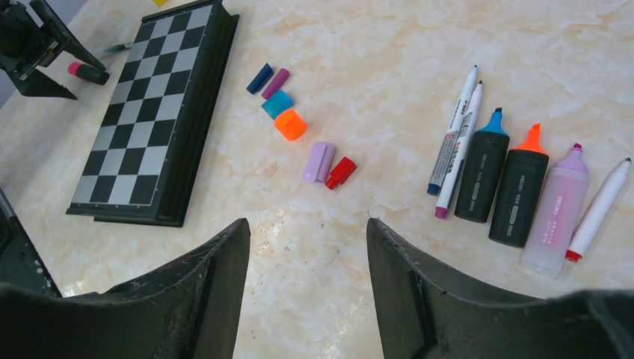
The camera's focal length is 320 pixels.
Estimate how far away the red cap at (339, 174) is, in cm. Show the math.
Real size ≈ 3.2 cm
Edge pixels: (328, 187), (351, 161)
Apparent size = √((351 − 328)² + (187 − 161)²) = 35 px
Depth = focal length × real size ÷ apparent size = 320 × 3.2 ÷ 35 = 29.3 cm
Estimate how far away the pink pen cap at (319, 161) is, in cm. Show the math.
Real size ≈ 4.2 cm
Edge pixels: (313, 182), (326, 142)
Apparent size = √((326 − 313)² + (182 − 142)²) = 42 px
Depth = focal length × real size ÷ apparent size = 320 × 4.2 ÷ 42 = 32.0 cm
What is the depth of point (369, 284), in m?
0.272
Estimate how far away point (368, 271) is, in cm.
27.6
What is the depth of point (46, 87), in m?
0.510
